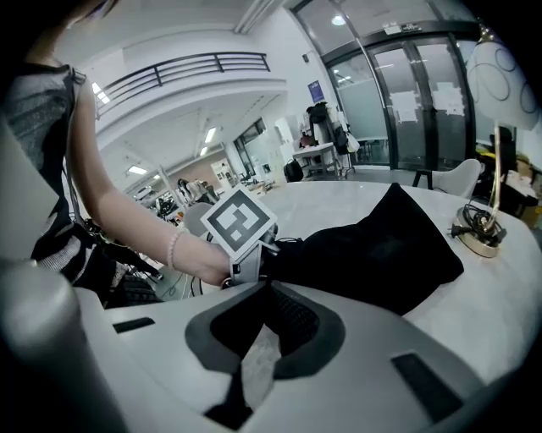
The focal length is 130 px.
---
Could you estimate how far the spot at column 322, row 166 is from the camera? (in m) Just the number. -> 2.03
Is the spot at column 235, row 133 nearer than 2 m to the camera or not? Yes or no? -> No.
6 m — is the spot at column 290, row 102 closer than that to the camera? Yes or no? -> Yes.
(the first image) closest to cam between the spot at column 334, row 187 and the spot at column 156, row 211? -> spot at column 334, row 187
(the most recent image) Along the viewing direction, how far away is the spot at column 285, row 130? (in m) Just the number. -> 2.80
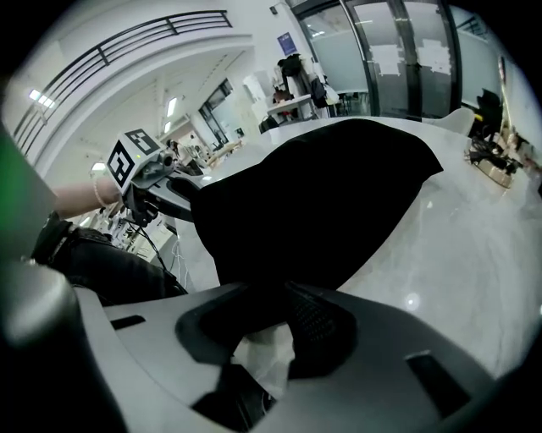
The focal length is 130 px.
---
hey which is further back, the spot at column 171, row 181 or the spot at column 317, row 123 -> spot at column 317, row 123
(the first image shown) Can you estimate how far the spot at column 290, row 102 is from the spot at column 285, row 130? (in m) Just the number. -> 0.75
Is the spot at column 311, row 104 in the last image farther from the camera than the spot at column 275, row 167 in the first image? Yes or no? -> No.
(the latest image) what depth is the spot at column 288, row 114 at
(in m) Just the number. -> 2.07
